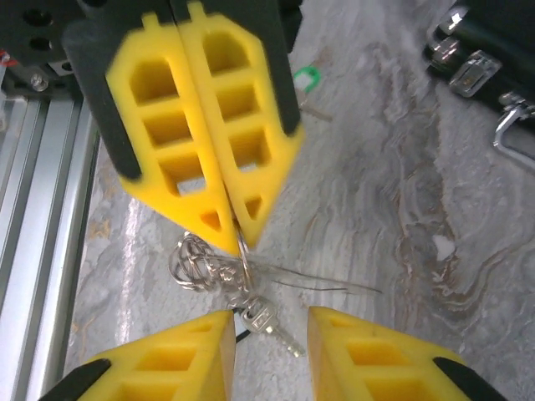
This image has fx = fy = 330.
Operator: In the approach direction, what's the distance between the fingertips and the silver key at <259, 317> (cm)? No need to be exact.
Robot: 11
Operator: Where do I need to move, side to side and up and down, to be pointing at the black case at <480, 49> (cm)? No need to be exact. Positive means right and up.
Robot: [18, 7]
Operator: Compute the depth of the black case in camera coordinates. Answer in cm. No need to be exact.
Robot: 28
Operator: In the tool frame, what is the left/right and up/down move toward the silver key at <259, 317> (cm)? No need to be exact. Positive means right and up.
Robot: [-1, -11]
